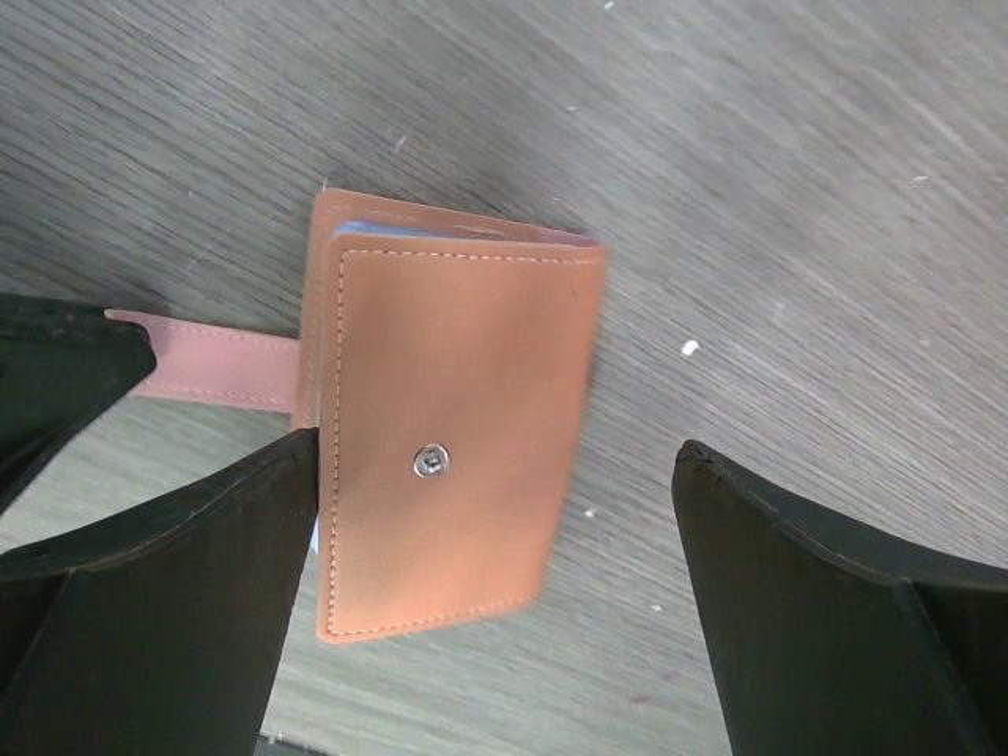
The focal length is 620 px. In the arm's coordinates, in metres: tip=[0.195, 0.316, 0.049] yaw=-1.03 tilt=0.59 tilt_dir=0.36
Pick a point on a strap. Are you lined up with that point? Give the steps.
Strap: pixel (208, 363)
Spot straight below the gripper: (492, 442)
Gap right in the picture ≈ -0.075 m
Gap up in the picture ≈ 0.015 m
Picture right, in the arm's axes = (cos(yaw), sin(yaw)) = (cos(-1.03), sin(-1.03)) = (0.515, -0.857)
Picture up, in the arm's axes = (-sin(yaw), cos(yaw)) = (0.857, 0.515)
Move = gap right × picture right + gap up × picture up = -0.075 × (0.515, -0.857) + 0.015 × (0.857, 0.515) = (-0.026, 0.072) m
New position = tip + move = (0.195, 0.316) + (-0.026, 0.072) = (0.169, 0.388) m
Distance to move = √((-0.026)² + 0.072²) = 0.077 m
Lined up (within 0.02 m)? 0.077 ≥ 0.02, so no
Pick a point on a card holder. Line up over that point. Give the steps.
Card holder: pixel (438, 363)
Spot straight below the gripper: (492, 442)
Gap right in the picture ≈ -0.013 m
Gap up in the picture ≈ 0.023 m
Picture right, in the arm's axes = (cos(yaw), sin(yaw)) = (cos(-1.03), sin(-1.03)) = (0.515, -0.857)
Picture up, in the arm's axes = (-sin(yaw), cos(yaw)) = (0.857, 0.515)
Move = gap right × picture right + gap up × picture up = -0.013 × (0.515, -0.857) + 0.023 × (0.857, 0.515) = (0.013, 0.023) m
New position = tip + move = (0.195, 0.316) + (0.013, 0.023) = (0.208, 0.339) m
Distance to move = √(0.013² + 0.023²) = 0.026 m
Already lined up (within 0.02 m)? 0.026 ≥ 0.02, so no
